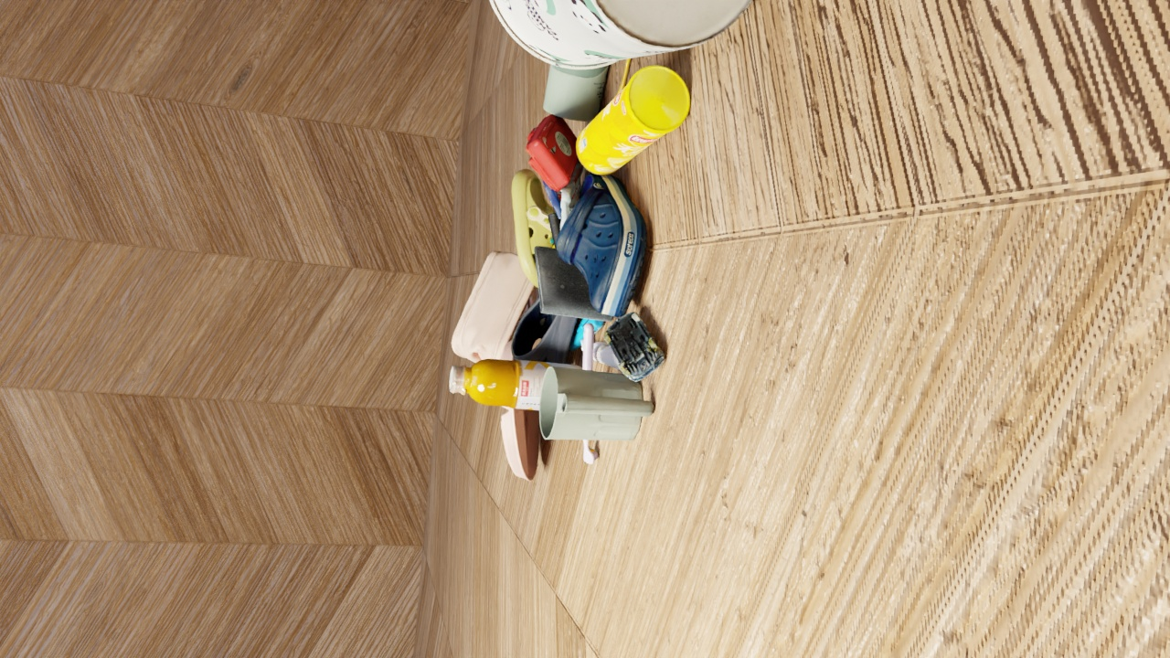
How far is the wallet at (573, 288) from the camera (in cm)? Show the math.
Edge pixels: (536, 246), (587, 318)
Physical span parallel to the image plane ≈ 11.7 cm
Apparent span = √((587 - 536)² + (318 - 246)²) = 88 px
Focal length ≈ 840 px
Depth = focal length × physical span / apparent span = 840 × 11.7 / 88 = 111.7 cm
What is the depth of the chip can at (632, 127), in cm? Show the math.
Edge pixels: (577, 156), (683, 80)
Physical span parallel to the image plane ≈ 15.2 cm
Apparent span = √((683 - 577)² + (156 - 80)²) = 130 px
Depth = focal length × physical span / apparent span = 840 × 15.2 / 130 = 98.2 cm
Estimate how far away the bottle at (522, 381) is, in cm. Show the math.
Edge pixels: (449, 389), (579, 368)
Physical span parallel to the image plane ≈ 18.3 cm
Apparent span = √((579 - 449)² + (389 - 368)²) = 132 px
Depth = focal length × physical span / apparent span = 840 × 18.3 / 132 = 116.5 cm
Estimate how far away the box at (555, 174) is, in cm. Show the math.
Edge pixels: (549, 114), (564, 221)
Physical span parallel to the image plane ≈ 15.2 cm
Apparent span = √((564 - 549)² + (221 - 114)²) = 108 px
Depth = focal length × physical span / apparent span = 840 × 15.2 / 108 = 118.2 cm
